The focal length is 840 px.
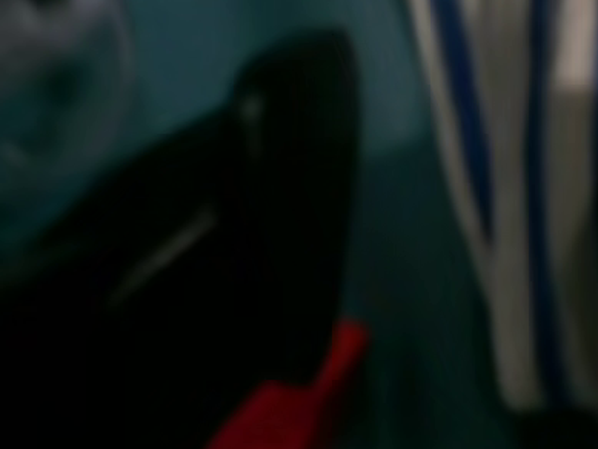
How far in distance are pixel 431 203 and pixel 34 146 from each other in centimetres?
7.2

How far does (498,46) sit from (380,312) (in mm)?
53

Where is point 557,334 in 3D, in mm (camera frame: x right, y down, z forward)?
(44, 19, 140)

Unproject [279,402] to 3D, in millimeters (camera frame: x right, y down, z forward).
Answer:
(-2, 26, 134)

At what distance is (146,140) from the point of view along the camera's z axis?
0.537ft

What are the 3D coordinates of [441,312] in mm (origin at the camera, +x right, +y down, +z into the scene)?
(26, 16, 151)

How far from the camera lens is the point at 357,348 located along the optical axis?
0.152 metres

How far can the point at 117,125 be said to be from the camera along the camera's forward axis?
0.539 feet

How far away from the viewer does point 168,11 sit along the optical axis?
157 millimetres

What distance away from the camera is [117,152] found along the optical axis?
0.166m

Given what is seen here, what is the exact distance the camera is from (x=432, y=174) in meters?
0.147

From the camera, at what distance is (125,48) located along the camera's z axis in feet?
0.523

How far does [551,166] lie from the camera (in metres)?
0.134

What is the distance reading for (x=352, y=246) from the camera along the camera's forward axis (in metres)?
0.154
